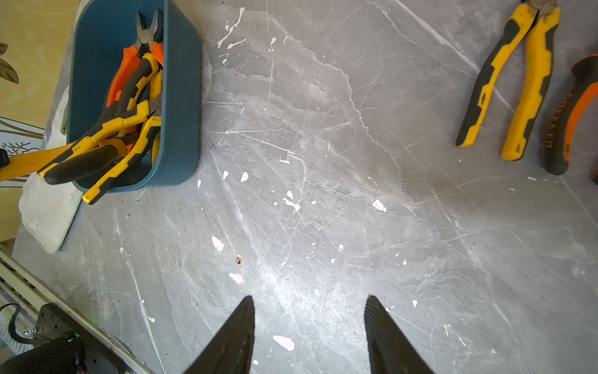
> After a top-bottom mirror of this image, would the pliers at (x=536, y=16) sit in the left or right half?
Right.
> If the left side of the image is trimmed away right up to the gripper, is the pliers at (x=536, y=16) removed?
No.
